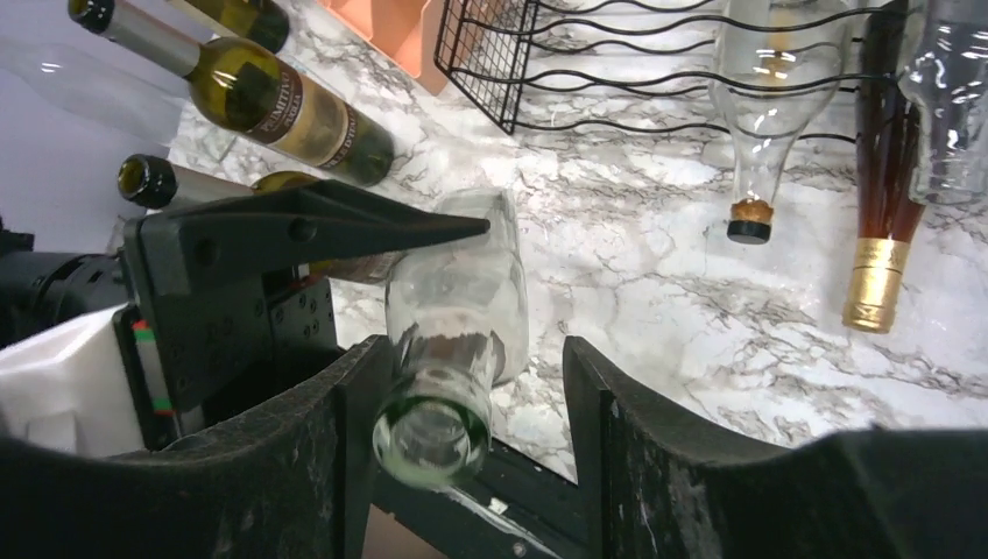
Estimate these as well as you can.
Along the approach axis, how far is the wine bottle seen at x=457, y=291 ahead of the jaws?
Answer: 0.031 m.
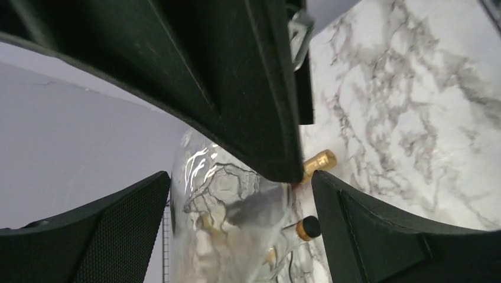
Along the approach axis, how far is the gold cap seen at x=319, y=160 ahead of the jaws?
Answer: 0.137 m.
